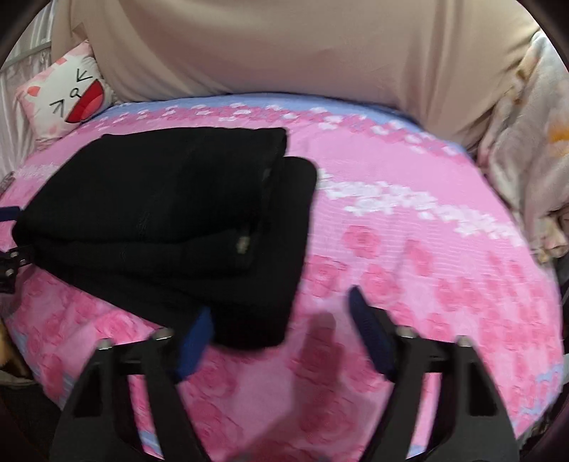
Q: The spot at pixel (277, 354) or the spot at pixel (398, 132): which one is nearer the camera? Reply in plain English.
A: Comparing how far the spot at pixel (277, 354) and the spot at pixel (398, 132) are from the camera, the nearer is the spot at pixel (277, 354).
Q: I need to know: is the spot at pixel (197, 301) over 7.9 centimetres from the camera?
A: yes
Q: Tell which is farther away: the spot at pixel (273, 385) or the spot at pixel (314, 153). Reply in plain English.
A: In terms of distance to the camera, between the spot at pixel (273, 385) and the spot at pixel (314, 153) the larger belongs to the spot at pixel (314, 153).
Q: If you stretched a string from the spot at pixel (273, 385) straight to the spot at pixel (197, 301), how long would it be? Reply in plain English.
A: The segment joining the spot at pixel (273, 385) and the spot at pixel (197, 301) has a length of 5.9 centimetres.
